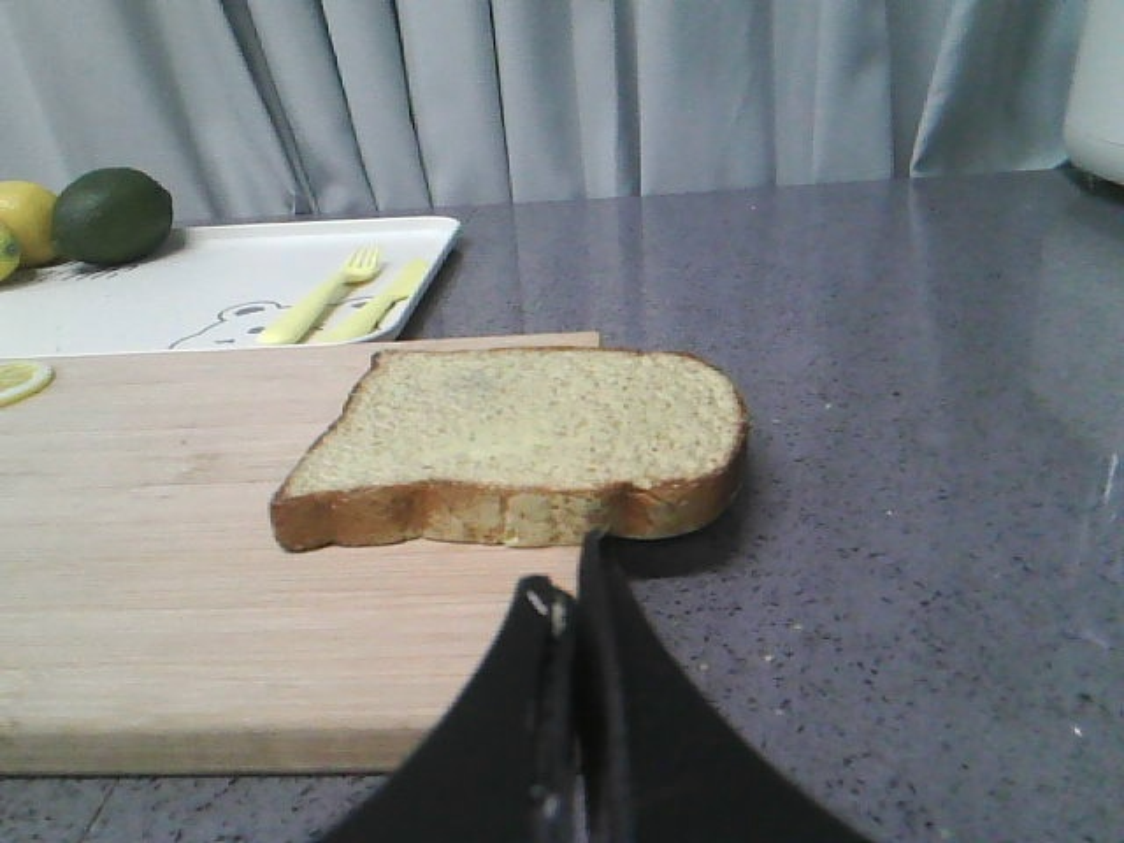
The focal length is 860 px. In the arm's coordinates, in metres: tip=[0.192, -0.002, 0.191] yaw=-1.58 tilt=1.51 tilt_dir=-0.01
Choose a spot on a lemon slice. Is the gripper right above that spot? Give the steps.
Lemon slice: pixel (25, 385)
Going straight down, the gripper lands: below the image
Gap right in the image ≈ -0.246 m
Gap up in the image ≈ 0.262 m
Image right, in the arm's axes = (cos(yaw), sin(yaw)) = (cos(-1.58), sin(-1.58)) = (-0.009, -1.000)
Image up, in the arm's axes = (-sin(yaw), cos(yaw)) = (1.000, -0.009)
Move = gap right × image right + gap up × image up = -0.246 × (-0.009, -1.000) + 0.262 × (1.000, -0.009) = (0.264, 0.244) m
Target = tip + move = (0.192, -0.002) + (0.264, 0.244) = (0.456, 0.242) m
Length of the move = √(0.264² + 0.244²) = 0.359 m
Lined up (within 0.02 m)? 0.359 ≥ 0.02, so no
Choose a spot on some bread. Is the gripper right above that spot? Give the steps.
Bread: pixel (497, 446)
Going straight down, the gripper lands: below the image
Gap right in the image ≈ -0.027 m
Gap up in the image ≈ 0.151 m
Image right, in the arm's axes = (cos(yaw), sin(yaw)) = (cos(-1.58), sin(-1.58)) = (-0.009, -1.000)
Image up, in the arm's axes = (-sin(yaw), cos(yaw)) = (1.000, -0.009)
Move = gap right × image right + gap up × image up = -0.027 × (-0.009, -1.000) + 0.151 × (1.000, -0.009) = (0.151, 0.026) m
Target = tip + move = (0.192, -0.002) + (0.151, 0.026) = (0.343, 0.024) m
Length of the move = √(0.151² + 0.026²) = 0.153 m
Lined up (within 0.02 m)? 0.153 ≥ 0.02, so no
